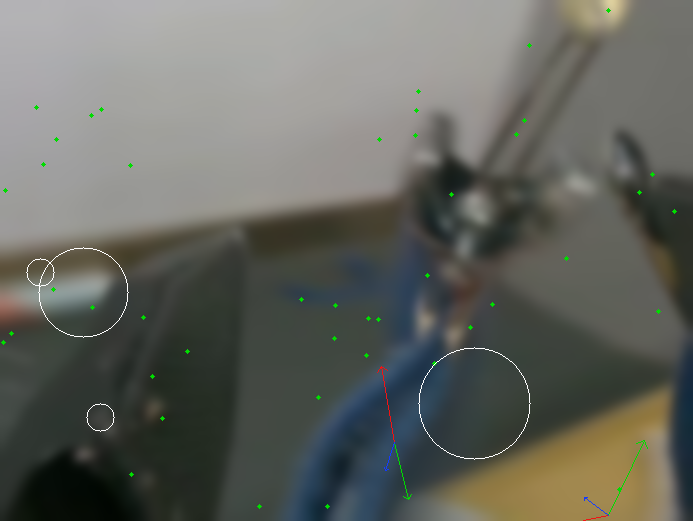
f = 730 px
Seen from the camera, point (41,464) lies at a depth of 0.064 m.
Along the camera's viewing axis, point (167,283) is 0.083 m out.
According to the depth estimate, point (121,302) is 0.081 m from the camera.
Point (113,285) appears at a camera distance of 0.086 m.
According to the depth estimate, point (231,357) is 0.100 m from the camera.
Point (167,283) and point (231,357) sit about 0.020 m from each other.
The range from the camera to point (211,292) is 0.094 m.
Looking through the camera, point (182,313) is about 0.083 m away.
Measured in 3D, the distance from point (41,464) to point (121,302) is 0.021 m.
